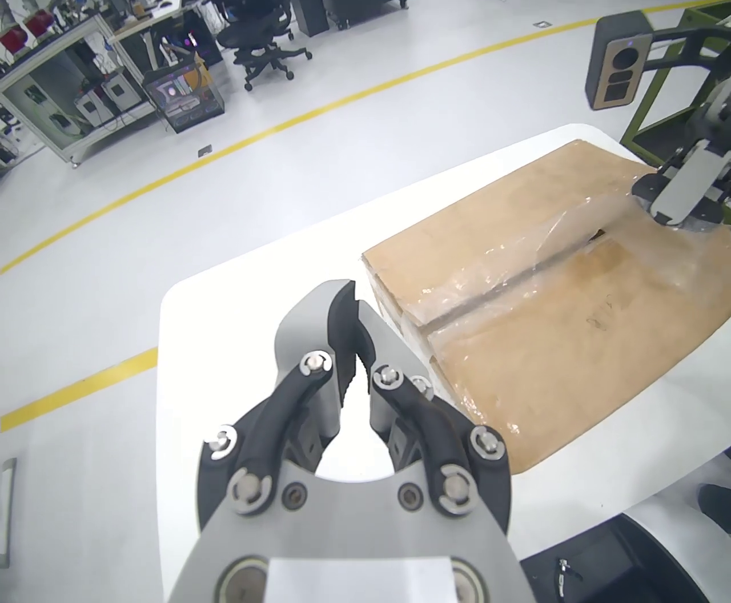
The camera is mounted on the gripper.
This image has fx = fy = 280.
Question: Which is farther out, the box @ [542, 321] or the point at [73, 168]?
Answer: the point at [73, 168]

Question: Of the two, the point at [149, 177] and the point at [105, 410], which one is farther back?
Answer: the point at [149, 177]

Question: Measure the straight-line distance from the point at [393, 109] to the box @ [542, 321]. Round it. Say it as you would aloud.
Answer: two hundred four centimetres

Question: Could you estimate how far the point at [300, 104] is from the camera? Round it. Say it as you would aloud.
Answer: two hundred five centimetres

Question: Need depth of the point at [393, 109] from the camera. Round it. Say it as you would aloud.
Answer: one hundred seventy-nine centimetres

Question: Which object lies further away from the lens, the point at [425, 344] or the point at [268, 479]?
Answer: the point at [425, 344]

